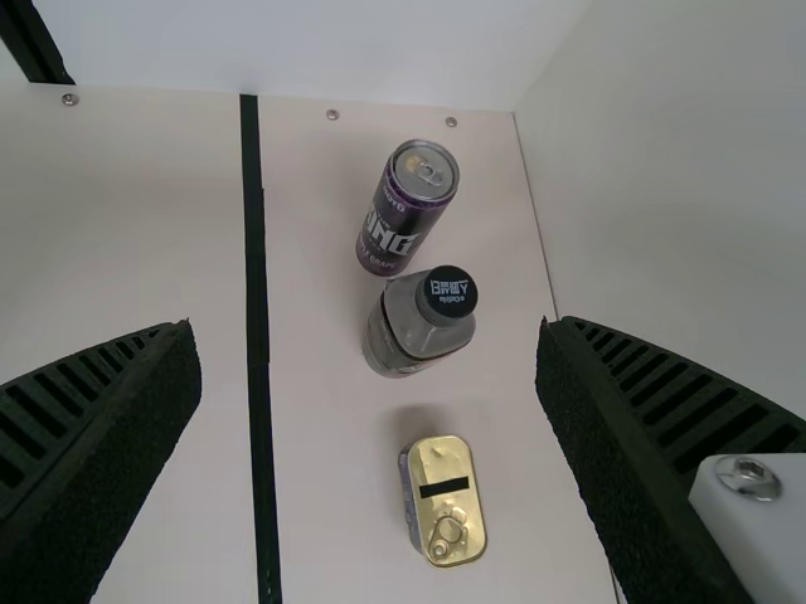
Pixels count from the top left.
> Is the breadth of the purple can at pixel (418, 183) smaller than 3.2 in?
Yes
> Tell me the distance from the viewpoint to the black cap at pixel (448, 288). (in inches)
13.0 in
